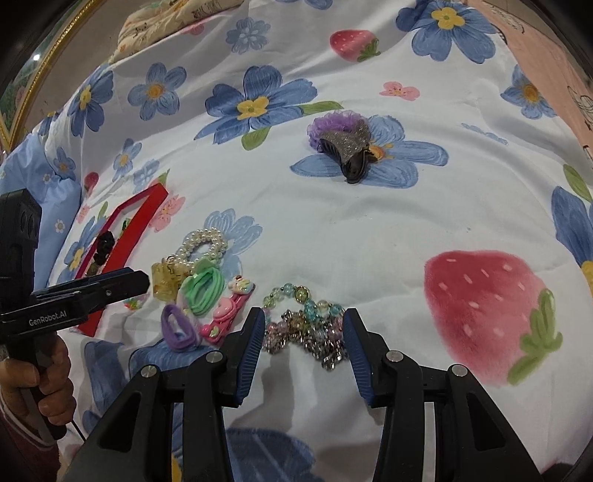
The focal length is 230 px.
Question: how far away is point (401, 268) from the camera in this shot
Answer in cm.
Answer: 14.6 centimetres

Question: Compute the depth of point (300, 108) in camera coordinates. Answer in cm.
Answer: 36.9 centimetres

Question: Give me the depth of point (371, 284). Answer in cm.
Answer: 14.8 centimetres

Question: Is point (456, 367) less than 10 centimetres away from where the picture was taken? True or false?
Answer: true

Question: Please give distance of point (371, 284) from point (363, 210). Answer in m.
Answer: 0.072 metres

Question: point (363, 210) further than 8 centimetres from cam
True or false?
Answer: true

